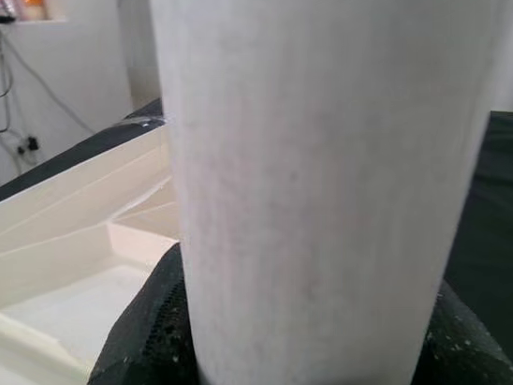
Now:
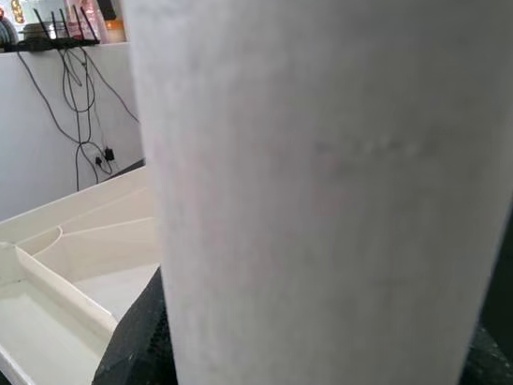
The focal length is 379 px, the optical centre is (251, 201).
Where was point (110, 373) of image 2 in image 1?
on the gripper
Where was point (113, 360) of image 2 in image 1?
on the gripper
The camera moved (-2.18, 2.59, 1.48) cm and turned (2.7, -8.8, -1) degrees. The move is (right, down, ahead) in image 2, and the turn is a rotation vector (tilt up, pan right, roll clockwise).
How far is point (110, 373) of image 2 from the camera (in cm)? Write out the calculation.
In image 1: it moves with the camera, so can't triangulate
Depth by eye ≈ 6.2 cm
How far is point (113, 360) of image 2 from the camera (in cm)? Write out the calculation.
In image 1: it moves with the camera, so can't triangulate
Depth by eye ≈ 6.4 cm
